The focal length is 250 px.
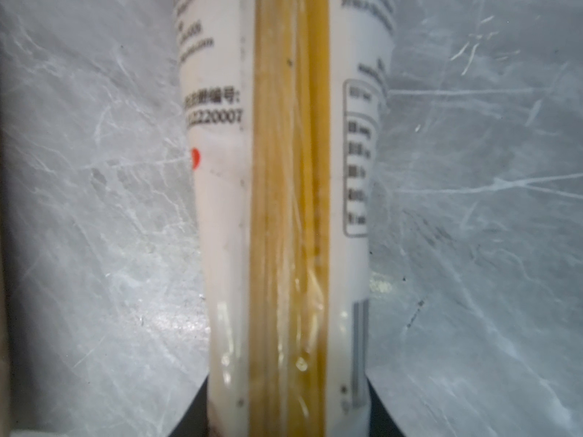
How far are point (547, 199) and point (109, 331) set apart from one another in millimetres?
202

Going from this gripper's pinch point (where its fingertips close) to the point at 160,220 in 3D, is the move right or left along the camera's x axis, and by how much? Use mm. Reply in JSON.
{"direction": "left", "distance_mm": 58}

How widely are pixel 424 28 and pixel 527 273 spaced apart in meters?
0.11

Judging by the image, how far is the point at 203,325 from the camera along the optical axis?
112mm

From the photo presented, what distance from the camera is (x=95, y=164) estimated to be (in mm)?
105

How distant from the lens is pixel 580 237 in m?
0.11

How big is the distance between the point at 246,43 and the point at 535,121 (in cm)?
12.3

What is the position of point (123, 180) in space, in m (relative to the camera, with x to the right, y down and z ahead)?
(-0.073, -0.016, 0.106)

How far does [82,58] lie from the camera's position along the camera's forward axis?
10.2cm

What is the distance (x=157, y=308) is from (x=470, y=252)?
0.14m

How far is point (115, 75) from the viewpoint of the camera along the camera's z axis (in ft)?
0.34

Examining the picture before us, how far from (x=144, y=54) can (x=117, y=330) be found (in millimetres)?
114

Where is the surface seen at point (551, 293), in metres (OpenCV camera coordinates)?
(0.116, 0.031, 0.110)

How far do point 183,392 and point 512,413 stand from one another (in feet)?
0.50

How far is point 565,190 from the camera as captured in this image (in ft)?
0.35

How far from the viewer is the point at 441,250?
0.11m

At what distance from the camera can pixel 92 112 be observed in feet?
0.34

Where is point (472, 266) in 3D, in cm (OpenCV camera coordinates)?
(8.0, 2.0, 10.9)

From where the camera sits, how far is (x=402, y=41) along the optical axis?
10.1cm

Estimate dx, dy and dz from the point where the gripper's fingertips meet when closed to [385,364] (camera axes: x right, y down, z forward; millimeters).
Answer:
(42, 13, 17)

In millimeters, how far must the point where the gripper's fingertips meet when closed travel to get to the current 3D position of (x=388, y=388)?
53

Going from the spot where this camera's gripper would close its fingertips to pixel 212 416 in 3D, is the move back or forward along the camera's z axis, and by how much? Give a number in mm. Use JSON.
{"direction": "back", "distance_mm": 40}
